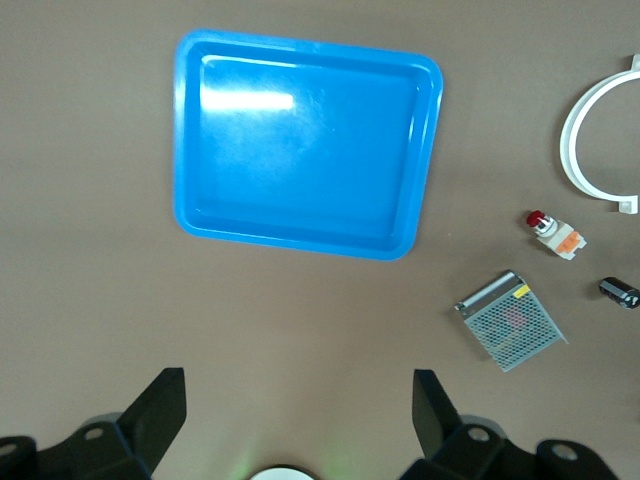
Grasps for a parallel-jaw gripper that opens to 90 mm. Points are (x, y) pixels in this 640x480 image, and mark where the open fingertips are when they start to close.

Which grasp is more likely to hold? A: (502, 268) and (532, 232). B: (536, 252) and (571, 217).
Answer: B

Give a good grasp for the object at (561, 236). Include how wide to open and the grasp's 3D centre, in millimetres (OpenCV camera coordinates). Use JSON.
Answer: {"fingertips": [[536, 248], [565, 215]], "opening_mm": 58, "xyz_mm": [320, -17, 541]}

